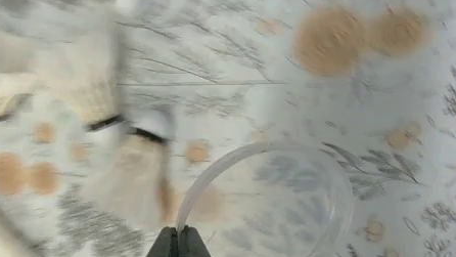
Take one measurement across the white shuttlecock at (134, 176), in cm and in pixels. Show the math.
Physical size ≈ 8.9 cm
Edge pixels: (117, 214), (165, 114)
Size in the image = √((165 − 117)² + (214 − 114)²) = 111 px
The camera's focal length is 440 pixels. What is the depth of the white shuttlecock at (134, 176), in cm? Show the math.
Distance = focal length × physical size / size in the image = 440 × 8.9 / 111 = 35.3 cm
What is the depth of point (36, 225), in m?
0.390
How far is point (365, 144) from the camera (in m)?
0.292
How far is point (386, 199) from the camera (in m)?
0.290
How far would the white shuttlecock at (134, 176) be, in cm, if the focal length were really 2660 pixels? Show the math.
Distance = focal length × physical size / size in the image = 2660 × 8.9 / 111 = 213.3 cm
